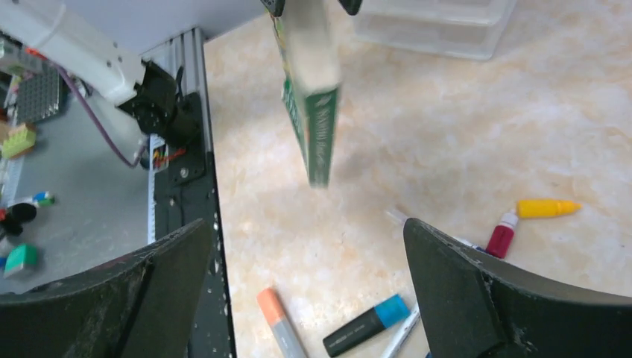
Which sits further from the lens, point (86,87) or point (508,30)? Point (86,87).
Which is farther from the spot the photo was taken from, point (127,230) or point (261,338)? Point (127,230).
Estimate the distance between the camera and point (55,232). No need to be exact. Write numbers in words. Sixty centimetres.
the depth at point (548,61)? No need to be exact. Write numbers in words. Forty-five centimetres.
If I drew a straight line from point (615,143) to point (261,338), how long would it be? No need to be exact. Write numbers in words. Forty-nine centimetres.
Find the distance between point (86,87) and point (508,30). No need to be exact. Write numbers in words. Eighty-six centimetres.
what is distance of point (615,143) to the camera
No need to be exact. Write numbers in words. Thirty-eight centimetres.
